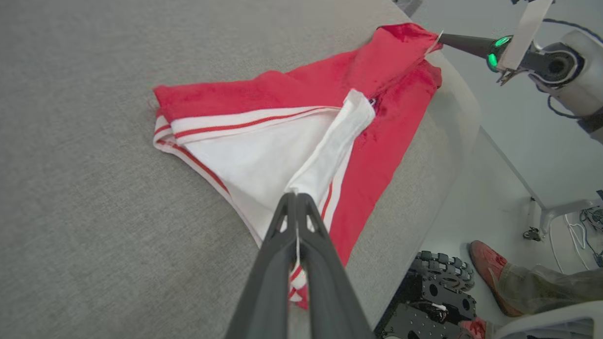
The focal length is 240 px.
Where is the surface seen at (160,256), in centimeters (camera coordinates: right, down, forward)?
(-9.2, 5.7, 15.0)

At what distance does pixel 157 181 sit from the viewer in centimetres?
16.9

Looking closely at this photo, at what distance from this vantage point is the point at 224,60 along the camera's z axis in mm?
245

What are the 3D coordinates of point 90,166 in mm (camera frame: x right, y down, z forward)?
(-140, -2, 154)

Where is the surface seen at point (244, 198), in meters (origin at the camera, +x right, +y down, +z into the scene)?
(-0.041, 0.021, 0.171)

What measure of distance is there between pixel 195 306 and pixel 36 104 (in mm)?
175

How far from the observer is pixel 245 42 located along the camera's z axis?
0.257 m

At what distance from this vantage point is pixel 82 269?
0.422ft

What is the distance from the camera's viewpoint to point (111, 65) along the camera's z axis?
19.5cm

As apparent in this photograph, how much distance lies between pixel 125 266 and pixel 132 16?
0.236 meters

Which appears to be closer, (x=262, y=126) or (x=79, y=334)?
(x=79, y=334)

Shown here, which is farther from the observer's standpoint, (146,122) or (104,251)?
(146,122)

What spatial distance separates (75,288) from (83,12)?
0.238m

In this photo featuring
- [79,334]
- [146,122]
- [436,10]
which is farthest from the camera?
[436,10]

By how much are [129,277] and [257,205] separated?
0.291ft

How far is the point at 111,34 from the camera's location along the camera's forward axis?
210 mm

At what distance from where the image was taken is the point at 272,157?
0.189 metres

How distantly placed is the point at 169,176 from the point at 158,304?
87 mm

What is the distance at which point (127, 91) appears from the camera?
19.0 centimetres

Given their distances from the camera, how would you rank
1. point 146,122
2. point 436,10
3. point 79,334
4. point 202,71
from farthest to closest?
1. point 436,10
2. point 202,71
3. point 146,122
4. point 79,334

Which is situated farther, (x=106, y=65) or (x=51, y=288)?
(x=106, y=65)

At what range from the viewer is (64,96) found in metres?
0.166

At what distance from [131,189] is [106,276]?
0.182ft
